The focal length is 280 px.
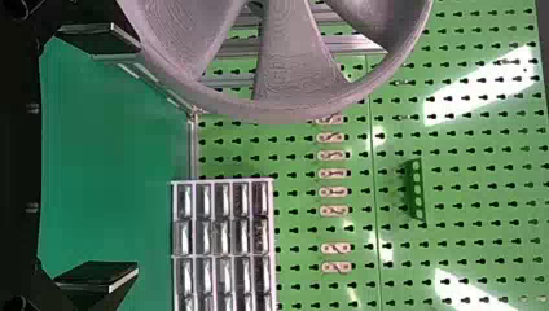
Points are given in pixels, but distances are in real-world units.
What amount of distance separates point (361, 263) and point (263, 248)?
312mm

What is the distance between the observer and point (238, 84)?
551 mm

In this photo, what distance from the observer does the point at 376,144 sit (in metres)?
0.774

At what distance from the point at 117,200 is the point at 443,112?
819 mm

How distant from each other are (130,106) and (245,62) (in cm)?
41.0

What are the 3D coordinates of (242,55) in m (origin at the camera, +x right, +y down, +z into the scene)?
(-0.045, -0.140, 0.379)

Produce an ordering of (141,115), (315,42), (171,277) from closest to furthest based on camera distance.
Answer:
(315,42) < (141,115) < (171,277)

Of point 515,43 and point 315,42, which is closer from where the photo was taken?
point 315,42

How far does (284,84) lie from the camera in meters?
0.247

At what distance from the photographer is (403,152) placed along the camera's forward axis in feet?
2.547

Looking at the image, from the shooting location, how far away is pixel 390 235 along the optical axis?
2.469ft

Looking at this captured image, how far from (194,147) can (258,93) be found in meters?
0.563

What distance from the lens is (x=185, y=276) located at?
594mm

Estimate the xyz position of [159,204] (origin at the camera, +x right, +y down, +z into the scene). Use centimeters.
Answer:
(-23.7, 9.4, 56.9)

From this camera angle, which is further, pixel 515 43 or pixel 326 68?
pixel 515 43

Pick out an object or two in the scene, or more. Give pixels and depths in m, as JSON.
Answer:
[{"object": "wheel", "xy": [291, 71], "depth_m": 0.246}]

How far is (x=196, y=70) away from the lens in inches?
9.77

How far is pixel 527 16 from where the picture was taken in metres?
0.799
